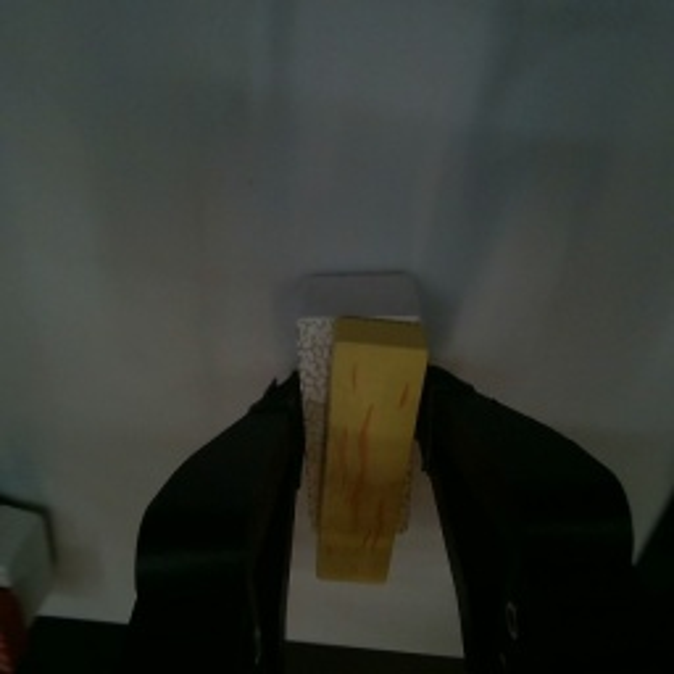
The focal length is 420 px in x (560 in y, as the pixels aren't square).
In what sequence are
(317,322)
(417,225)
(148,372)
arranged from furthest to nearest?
(148,372), (417,225), (317,322)

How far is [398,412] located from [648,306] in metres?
0.106

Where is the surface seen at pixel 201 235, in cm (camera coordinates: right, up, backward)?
(-5.0, 2.7, -14.8)

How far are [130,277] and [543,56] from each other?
0.152 meters

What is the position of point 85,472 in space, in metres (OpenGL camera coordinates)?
(-0.117, -0.048, -0.189)

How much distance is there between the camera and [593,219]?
14.1cm

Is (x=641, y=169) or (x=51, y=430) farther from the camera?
(x=51, y=430)

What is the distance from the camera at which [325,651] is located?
0.220 meters

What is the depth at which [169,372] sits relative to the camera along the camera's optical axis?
0.169 m

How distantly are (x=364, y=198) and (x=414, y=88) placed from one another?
0.030m

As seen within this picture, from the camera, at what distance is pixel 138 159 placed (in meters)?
0.140

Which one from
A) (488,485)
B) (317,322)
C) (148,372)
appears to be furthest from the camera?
(148,372)

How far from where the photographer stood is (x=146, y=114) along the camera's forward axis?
13.5 cm

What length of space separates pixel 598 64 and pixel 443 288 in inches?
2.73

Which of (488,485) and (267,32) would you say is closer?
(488,485)

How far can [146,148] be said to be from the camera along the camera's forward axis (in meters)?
0.139

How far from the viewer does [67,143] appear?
139mm

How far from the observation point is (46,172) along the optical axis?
143 mm

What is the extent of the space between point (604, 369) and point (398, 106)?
0.365 feet

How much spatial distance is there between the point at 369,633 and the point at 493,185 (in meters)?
0.176

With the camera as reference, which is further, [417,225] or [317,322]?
[417,225]

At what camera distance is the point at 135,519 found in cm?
19.8

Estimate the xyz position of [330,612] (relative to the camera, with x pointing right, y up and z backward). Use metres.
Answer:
(-0.005, -0.107, -0.212)
